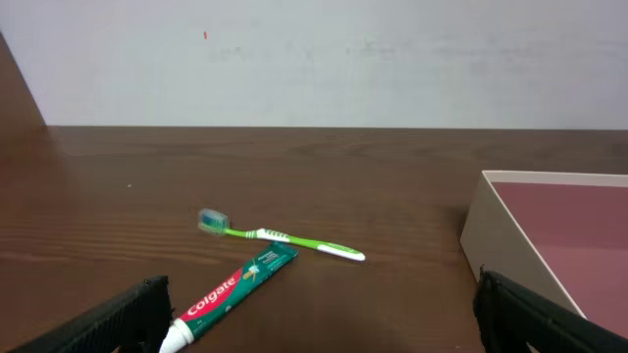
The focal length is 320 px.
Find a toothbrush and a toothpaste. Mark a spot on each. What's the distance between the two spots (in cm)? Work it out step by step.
Toothbrush: pixel (285, 236), depth ≈ 34.7 cm
Toothpaste: pixel (235, 287), depth ≈ 27.9 cm
Gap across the image ≈ 4.8 cm
Depth gap = 34.7 − 27.9 = 6.8 cm
Straight-line distance = √(gap across the image² + depth gap²) = √(4.8² + 6.8²) = 8.3 cm
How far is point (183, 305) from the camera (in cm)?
28.4
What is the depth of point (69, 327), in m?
0.063
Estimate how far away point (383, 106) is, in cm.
59.4
